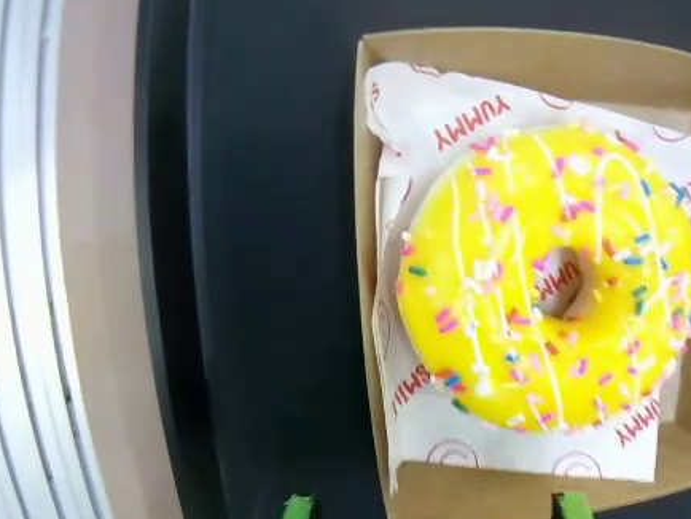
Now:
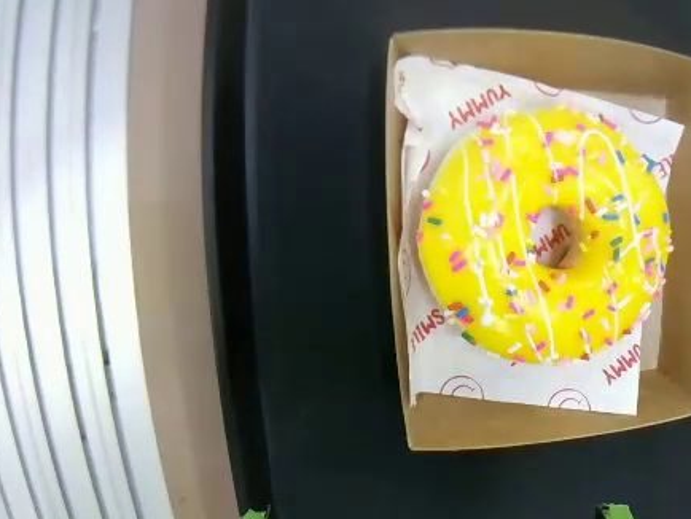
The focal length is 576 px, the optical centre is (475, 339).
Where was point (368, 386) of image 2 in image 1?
[343, 455]
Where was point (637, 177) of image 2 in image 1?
[665, 212]
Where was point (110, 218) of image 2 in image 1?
hidden
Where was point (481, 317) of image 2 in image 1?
[475, 386]
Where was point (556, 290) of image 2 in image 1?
[566, 352]
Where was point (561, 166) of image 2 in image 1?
[574, 201]
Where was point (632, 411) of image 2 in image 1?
[650, 476]
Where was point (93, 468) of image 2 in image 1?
[61, 510]
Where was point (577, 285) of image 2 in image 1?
[591, 345]
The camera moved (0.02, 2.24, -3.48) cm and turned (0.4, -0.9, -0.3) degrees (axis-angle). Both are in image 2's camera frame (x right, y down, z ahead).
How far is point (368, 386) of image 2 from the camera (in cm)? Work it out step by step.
In image 1: (343, 455)
Lens distortion: small
Corrected for the turn = (343, 455) rotated by (-0.4, 0.9, 0.3) degrees = (352, 458)
Shift in y = 458 − 386 = 72 px
Pixels from centre = 458 − 339 = 119 px
Depth = (focal length × move down − pixels from centre × move ahead) ÷ shift = (576 × 2.24 − 119 × (-3.48)) ÷ 72 = (1290.24 − (-414.12)) ÷ 72 = 1704.36 ÷ 72 = 23.7 cm
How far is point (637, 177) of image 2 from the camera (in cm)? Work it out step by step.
In image 1: (665, 212)
Lens distortion: too large to triangulate
Depth by eye ≈ 19.1 cm
